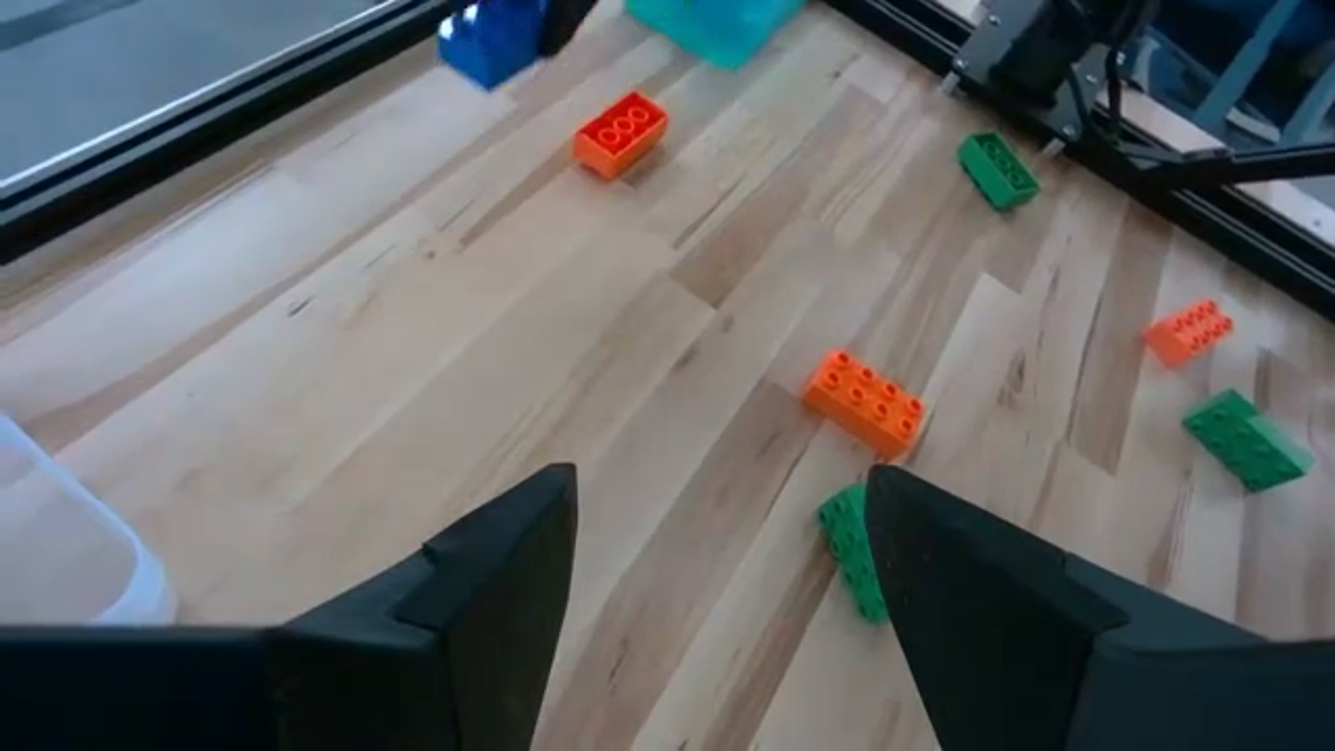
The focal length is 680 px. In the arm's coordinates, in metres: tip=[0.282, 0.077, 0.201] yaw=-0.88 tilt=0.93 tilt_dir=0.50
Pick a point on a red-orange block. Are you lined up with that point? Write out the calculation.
Red-orange block: pixel (628, 128)
Going straight down, the gripper lands at: (573, 685)
Offset right in the picture ≈ 0.006 m
Offset up in the picture ≈ 0.324 m
Picture right, in the arm's axes = (cos(yaw), sin(yaw)) = (cos(-0.88), sin(-0.88)) = (0.637, -0.771)
Picture up, in the arm's axes = (-sin(yaw), cos(yaw)) = (0.771, 0.637)
Move = offset right × picture right + offset up × picture up = 0.006 × (0.637, -0.771) + 0.324 × (0.771, 0.637) = (0.254, 0.202) m
Goal = tip + move = (0.282, 0.077) + (0.254, 0.202) = (0.536, 0.279) m
Length of the move = √(0.254² + 0.202²) = 0.325 m
Lined up (within 0.02 m)? 0.325 ≥ 0.02, so no
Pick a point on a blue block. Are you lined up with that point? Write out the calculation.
Blue block: pixel (489, 34)
Going straight down, the gripper lands at: (573, 685)
Offset right in the picture ≈ -0.074 m
Offset up in the picture ≈ 0.261 m
Picture right, in the arm's axes = (cos(yaw), sin(yaw)) = (cos(-0.88), sin(-0.88)) = (0.637, -0.771)
Picture up, in the arm's axes = (-sin(yaw), cos(yaw)) = (0.771, 0.637)
Move = offset right × picture right + offset up × picture up = -0.074 × (0.637, -0.771) + 0.261 × (0.771, 0.637) = (0.154, 0.223) m
Goal = tip + move = (0.282, 0.077) + (0.154, 0.223) = (0.436, 0.300) m
Length of the move = √(0.154² + 0.223²) = 0.271 m
Lined up (within 0.02 m)? 0.271 ≥ 0.02, so no
